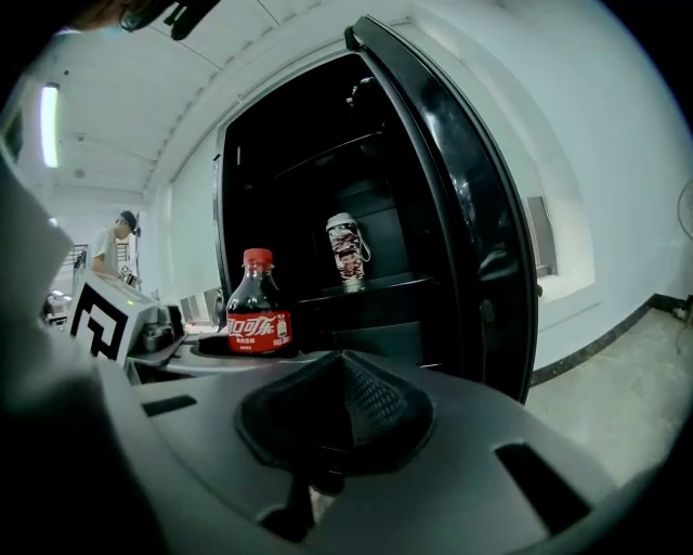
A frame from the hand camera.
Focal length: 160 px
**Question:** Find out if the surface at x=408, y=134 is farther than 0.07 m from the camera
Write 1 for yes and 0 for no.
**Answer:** 1

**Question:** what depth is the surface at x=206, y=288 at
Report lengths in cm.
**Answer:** 123.5 cm

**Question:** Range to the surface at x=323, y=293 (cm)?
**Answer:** 51.0 cm

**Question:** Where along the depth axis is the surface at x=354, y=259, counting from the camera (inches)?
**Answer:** 16.8 in

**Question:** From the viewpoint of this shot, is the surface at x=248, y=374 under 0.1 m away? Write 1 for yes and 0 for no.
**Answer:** 1

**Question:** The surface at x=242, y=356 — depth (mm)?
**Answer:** 116 mm

